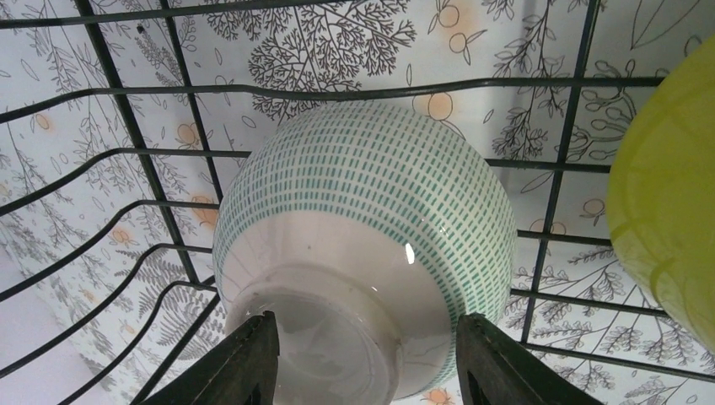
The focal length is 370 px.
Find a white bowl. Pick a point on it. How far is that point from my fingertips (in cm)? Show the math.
Where the fingertips would meet: pixel (365, 333), depth: about 9.5 cm
White bowl: pixel (366, 238), depth: about 9.3 cm
Ahead = object depth - fingertip depth = 9.3 - 9.5 = -0.2 cm
Right of the fingertips: about 0.0 cm
Down from the fingertips: about -2.5 cm
Distance = sqrt(ahead^2 + right^2 + down^2) = sqrt((-0.2)^2 + 0.0^2 + (-2.5)^2) = 2.5 cm
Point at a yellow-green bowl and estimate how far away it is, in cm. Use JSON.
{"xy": [661, 181], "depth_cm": 8.6}
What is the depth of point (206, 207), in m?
0.196
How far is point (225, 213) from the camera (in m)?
0.116
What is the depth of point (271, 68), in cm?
14.8
